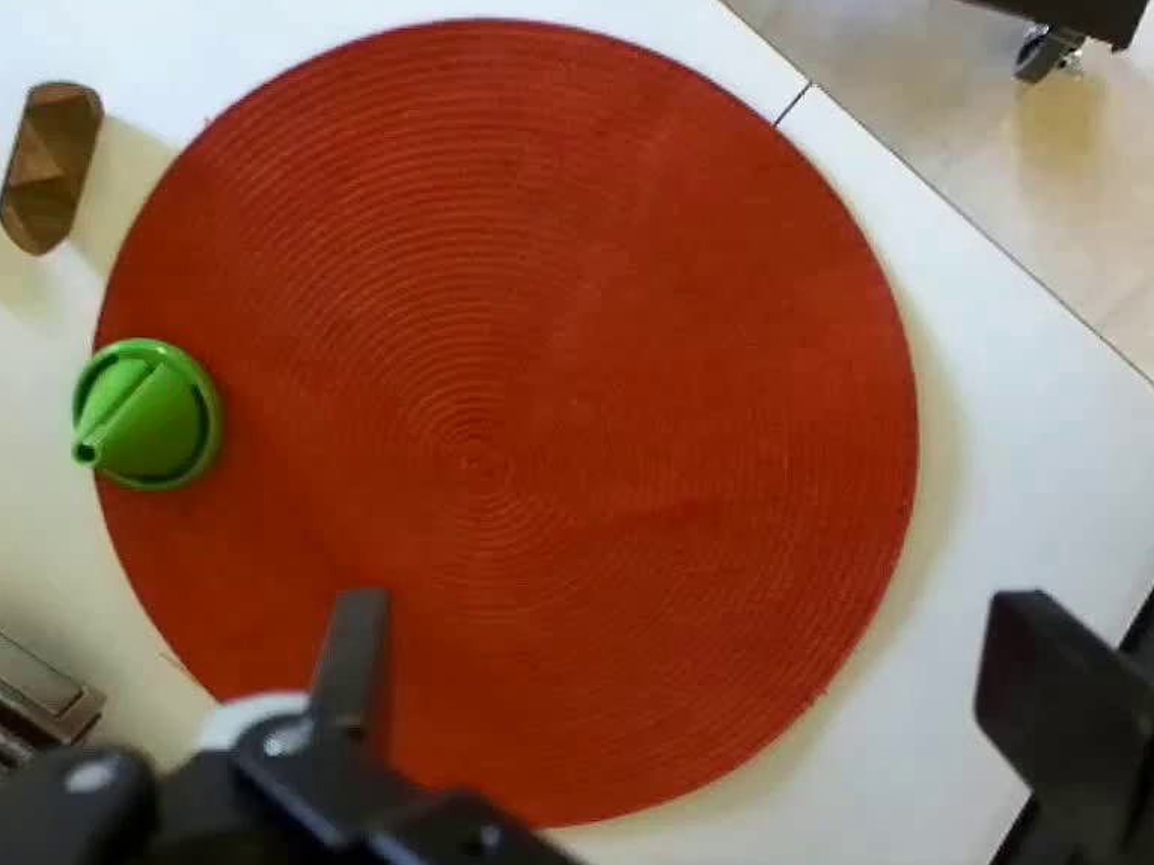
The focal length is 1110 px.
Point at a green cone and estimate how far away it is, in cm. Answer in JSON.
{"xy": [142, 397], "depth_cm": 46.7}
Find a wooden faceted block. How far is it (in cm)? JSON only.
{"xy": [62, 115], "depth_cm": 45.7}
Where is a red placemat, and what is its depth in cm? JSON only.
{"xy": [503, 268], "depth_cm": 47.4}
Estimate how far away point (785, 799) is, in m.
0.536
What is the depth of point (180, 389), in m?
0.485
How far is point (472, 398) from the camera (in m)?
0.493
